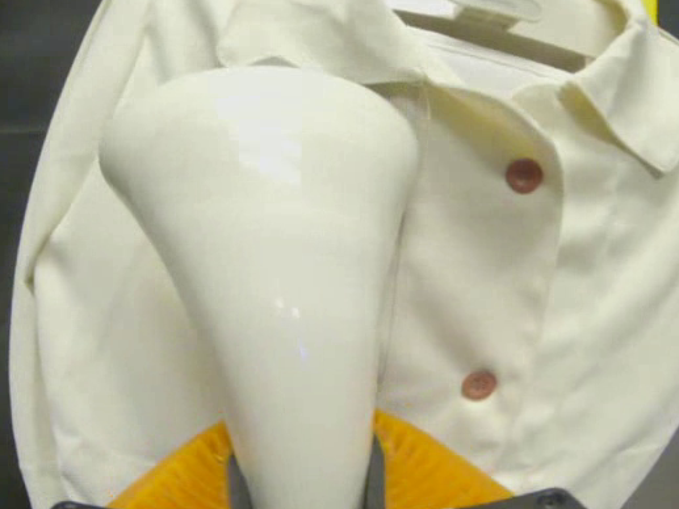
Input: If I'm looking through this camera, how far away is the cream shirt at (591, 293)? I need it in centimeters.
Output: It's about 19 cm away.
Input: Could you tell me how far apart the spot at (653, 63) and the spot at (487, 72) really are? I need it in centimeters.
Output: It's about 11 cm.
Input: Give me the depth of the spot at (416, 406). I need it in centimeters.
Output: Roughly 18 cm from the viewpoint.
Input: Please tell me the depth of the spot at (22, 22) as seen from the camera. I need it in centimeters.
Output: About 26 cm.
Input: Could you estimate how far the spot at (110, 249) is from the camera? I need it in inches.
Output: I'd say 8 in.
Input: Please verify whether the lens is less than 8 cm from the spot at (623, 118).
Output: no
